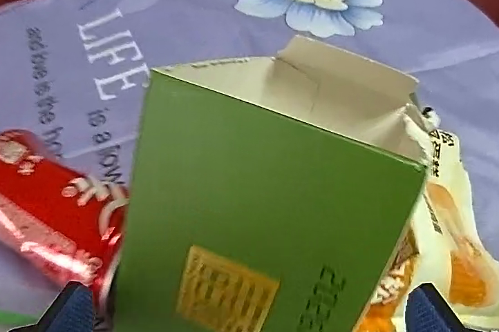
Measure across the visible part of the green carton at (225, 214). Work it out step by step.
Actual span ≈ 6.0 cm
Endpoints: (131, 178), (381, 275)
Apparent span = √((381 − 131)² + (275 − 178)²) = 268 px
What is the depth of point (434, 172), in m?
0.196
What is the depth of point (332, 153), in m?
0.081
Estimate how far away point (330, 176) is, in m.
0.083
